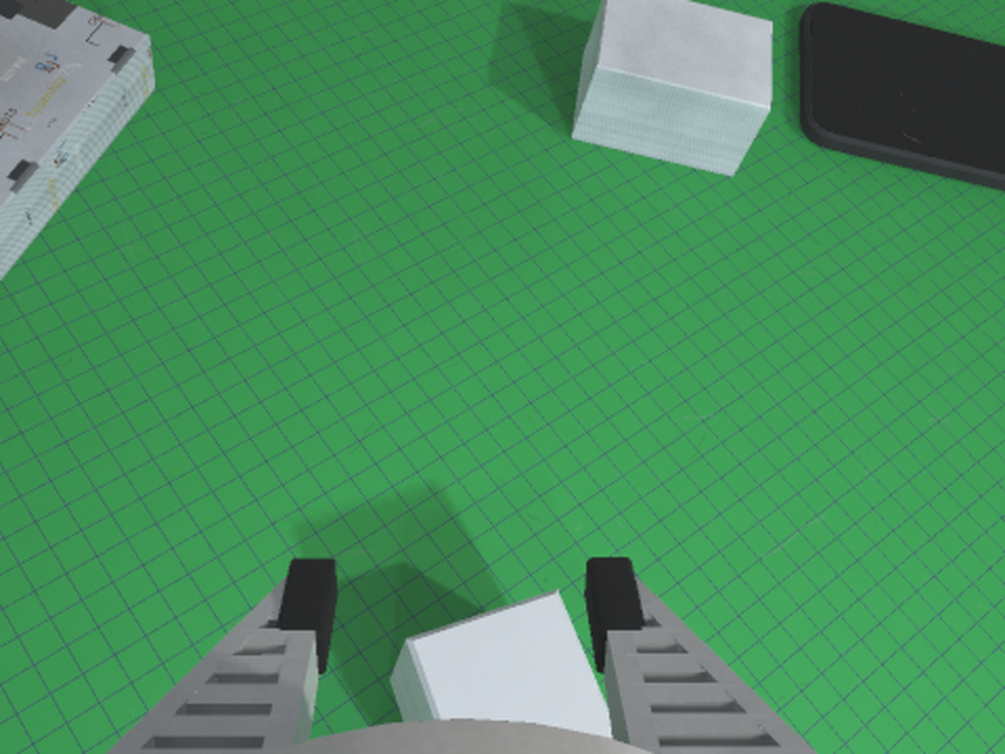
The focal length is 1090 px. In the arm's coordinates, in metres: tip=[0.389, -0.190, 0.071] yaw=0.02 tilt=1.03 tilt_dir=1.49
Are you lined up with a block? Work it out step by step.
Block: at (503, 671)
Going straight down, the gripper lands: below the picture
Error right in the picture ≈ 0.026 m
Error up in the picture ≈ 0.015 m
Picture right, in the arm's axes = (cos(yaw), sin(yaw)) = (cos(0.02), sin(0.02)) = (1.000, 0.020)
Picture up, in the arm's axes = (-sin(yaw), cos(yaw)) = (-0.020, 1.000)
Move = error right × picture right + error up × picture up = 0.026 × (1.000, 0.020) + 0.015 × (-0.020, 1.000) = (0.026, 0.016) m
Target = tip + move = (0.389, -0.190) + (0.026, 0.016) = (0.415, -0.174) m
Length of the move = √(0.026² + 0.016²) = 0.031 m
Lined up (within 0.02 m)? 0.031 ≥ 0.02, so no
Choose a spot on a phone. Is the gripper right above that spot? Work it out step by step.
Phone: at (970, 109)
Going straight down, the gripper lands: below the picture
Error right in the picture ≈ 0.225 m
Error up in the picture ≈ 0.253 m
Picture right, in the arm's axes = (cos(yaw), sin(yaw)) = (cos(0.02), sin(0.02)) = (1.000, 0.020)
Picture up, in the arm's axes = (-sin(yaw), cos(yaw)) = (-0.020, 1.000)
Move = error right × picture right + error up × picture up = 0.225 × (1.000, 0.020) + 0.253 × (-0.020, 1.000) = (0.220, 0.258) m
Target = tip + move = (0.389, -0.190) + (0.220, 0.258) = (0.609, 0.068) m
Length of the move = √(0.220² + 0.258²) = 0.339 m
Lined up (within 0.02 m)? 0.339 ≥ 0.02, so no
